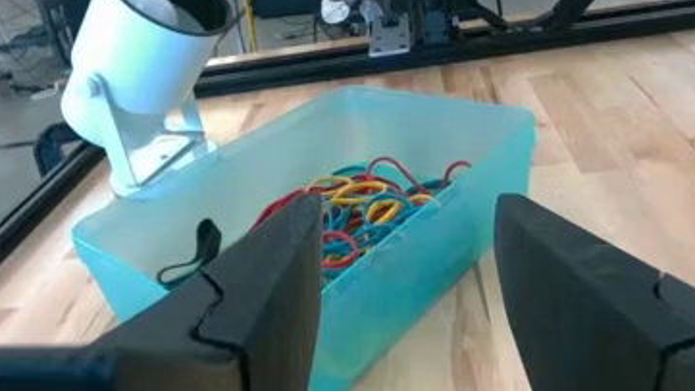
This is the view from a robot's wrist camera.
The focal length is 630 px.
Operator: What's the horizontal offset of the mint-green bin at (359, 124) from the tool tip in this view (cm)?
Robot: left 0.8 cm
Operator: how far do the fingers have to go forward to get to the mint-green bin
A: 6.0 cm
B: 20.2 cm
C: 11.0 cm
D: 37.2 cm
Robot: D
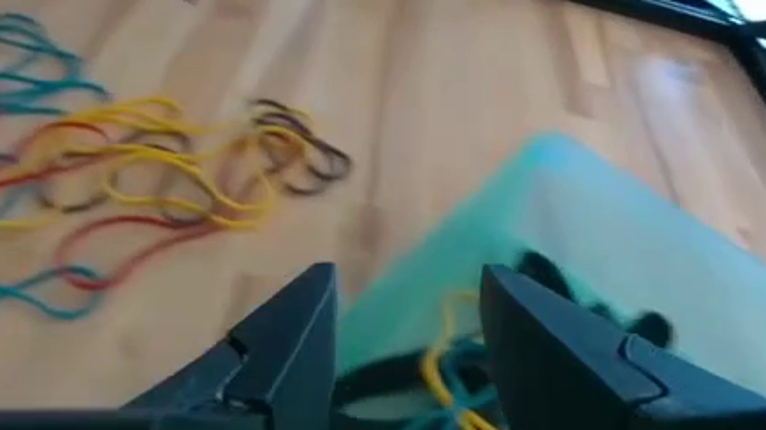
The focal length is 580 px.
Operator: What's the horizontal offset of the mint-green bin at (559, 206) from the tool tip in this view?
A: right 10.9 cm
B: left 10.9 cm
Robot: A
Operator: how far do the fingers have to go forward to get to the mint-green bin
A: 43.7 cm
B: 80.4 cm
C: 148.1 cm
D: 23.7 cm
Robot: D
